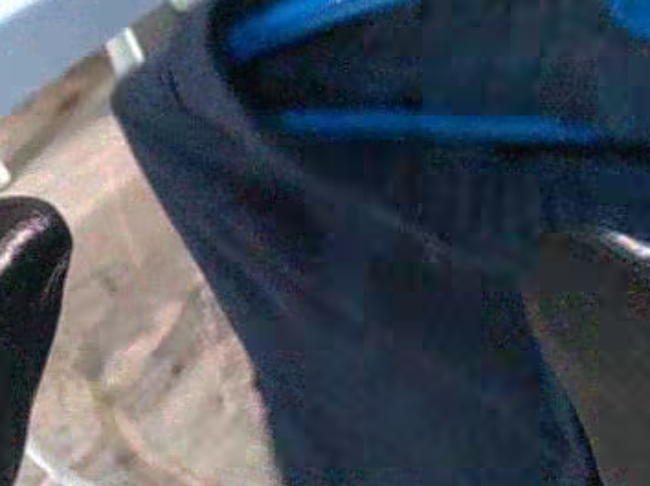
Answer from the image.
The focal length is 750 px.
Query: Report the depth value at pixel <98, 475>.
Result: 0.994 m
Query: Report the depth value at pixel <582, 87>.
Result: 0.165 m
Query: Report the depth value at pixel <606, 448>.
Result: 0.092 m
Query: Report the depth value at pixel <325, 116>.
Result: 0.183 m
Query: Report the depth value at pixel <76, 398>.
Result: 1.094 m
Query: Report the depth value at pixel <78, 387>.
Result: 1.107 m
